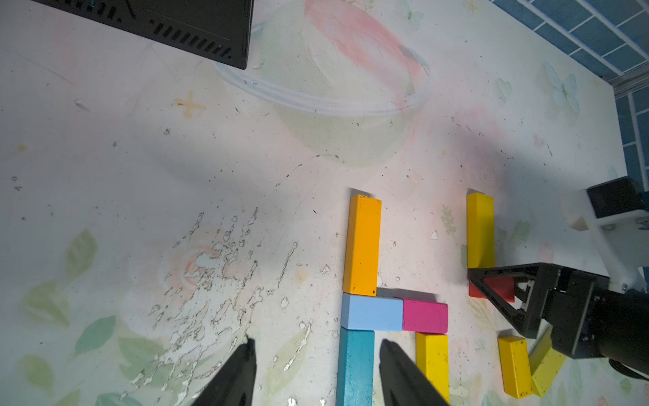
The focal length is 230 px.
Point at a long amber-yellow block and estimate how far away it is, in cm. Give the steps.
Location: (361, 255)
Edges: (346, 243), (378, 246)
Apparent span = √((378 − 346)² + (246 − 243)²) = 32 px
Actual span ≈ 3.2 cm
Depth = focal length × actual span / apparent span = 230 × 3.2 / 32 = 23.0 cm
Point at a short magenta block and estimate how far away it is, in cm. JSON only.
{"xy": [424, 315], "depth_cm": 23.2}
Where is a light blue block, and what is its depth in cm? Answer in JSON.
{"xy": [373, 313], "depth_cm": 21.2}
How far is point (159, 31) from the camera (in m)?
0.184
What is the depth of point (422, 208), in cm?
26.9
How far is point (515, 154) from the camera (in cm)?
35.0
